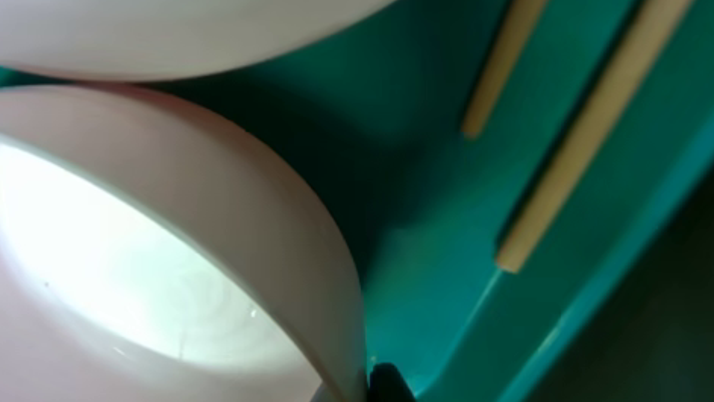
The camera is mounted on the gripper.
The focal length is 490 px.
Compute the depth of the spot at pixel column 431, row 125 in camera coordinates. Tell me briefly.
About 0.104m.
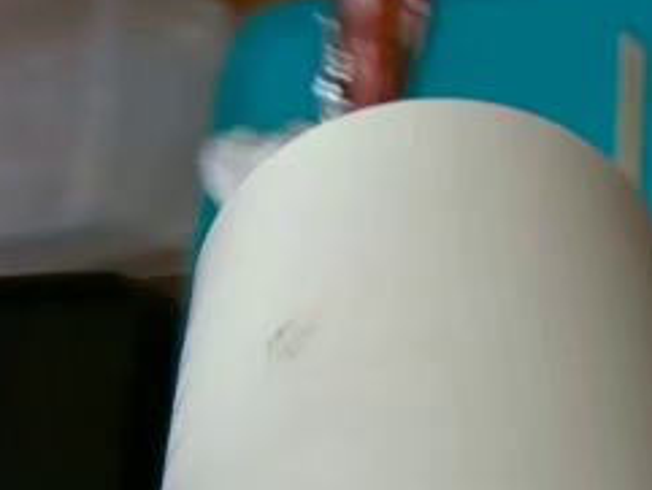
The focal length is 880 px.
Compute the depth of the spot at pixel column 577, row 342 in camera coordinates. Tell me briefly.
About 0.082m.
